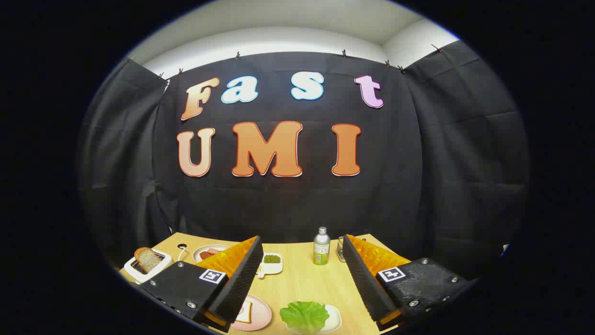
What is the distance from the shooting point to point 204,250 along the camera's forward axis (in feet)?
1.670

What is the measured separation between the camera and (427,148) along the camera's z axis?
2.432 feet

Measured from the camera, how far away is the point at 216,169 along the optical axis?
0.778 m

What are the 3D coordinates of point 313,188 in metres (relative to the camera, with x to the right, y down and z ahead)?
(0.081, 0.120, 0.788)

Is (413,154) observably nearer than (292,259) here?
No

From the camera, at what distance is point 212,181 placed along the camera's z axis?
78.3 centimetres

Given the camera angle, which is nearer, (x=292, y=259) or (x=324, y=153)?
(x=292, y=259)

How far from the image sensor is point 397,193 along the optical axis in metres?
0.785

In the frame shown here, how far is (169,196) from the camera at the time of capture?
794 millimetres

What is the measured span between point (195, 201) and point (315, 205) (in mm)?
718

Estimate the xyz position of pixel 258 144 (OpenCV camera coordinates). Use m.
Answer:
(-0.195, -0.131, 0.770)

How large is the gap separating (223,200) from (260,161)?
0.329 meters

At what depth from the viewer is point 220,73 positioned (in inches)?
30.04

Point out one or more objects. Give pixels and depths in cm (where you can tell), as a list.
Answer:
- toaster (146, 268)
- wooden desk (303, 282): 39.0 cm
- white tray (335, 319)
- bottle (321, 246): 48.1 cm

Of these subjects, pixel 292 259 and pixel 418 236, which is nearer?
pixel 292 259

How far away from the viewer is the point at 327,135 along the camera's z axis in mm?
785

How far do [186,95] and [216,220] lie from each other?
0.968 m

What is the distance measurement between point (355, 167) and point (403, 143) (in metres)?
0.378
